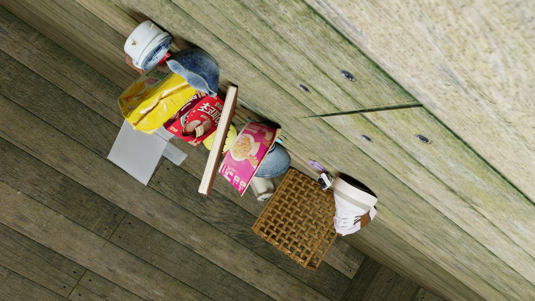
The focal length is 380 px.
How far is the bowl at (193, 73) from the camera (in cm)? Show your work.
Endpoints: (168, 57), (216, 95)
Actual size ~ 11.1 cm
Apparent size = sqrt((216 - 168)**2 + (95 - 57)**2) = 61 px
Distance from the camera = focal length * actual size / apparent size = 380 * 11.1 / 61 = 69.1 cm
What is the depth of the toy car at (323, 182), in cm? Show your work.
Endpoints: (320, 174), (329, 187)
Actual size ~ 4.2 cm
Apparent size = sqrt((329 - 320)**2 + (187 - 174)**2) = 16 px
Distance from the camera = focal length * actual size / apparent size = 380 * 4.2 / 16 = 99.8 cm
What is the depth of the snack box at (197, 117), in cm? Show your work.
Endpoints: (178, 137), (220, 97)
Actual size ~ 13.6 cm
Apparent size = sqrt((220 - 178)**2 + (137 - 97)**2) = 58 px
Distance from the camera = focal length * actual size / apparent size = 380 * 13.6 / 58 = 89.1 cm
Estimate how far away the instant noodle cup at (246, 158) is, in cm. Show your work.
Endpoints: (279, 128), (238, 192)
Actual size ~ 17.1 cm
Apparent size = sqrt((279 - 238)**2 + (192 - 128)**2) = 76 px
Distance from the camera = focal length * actual size / apparent size = 380 * 17.1 / 76 = 85.5 cm
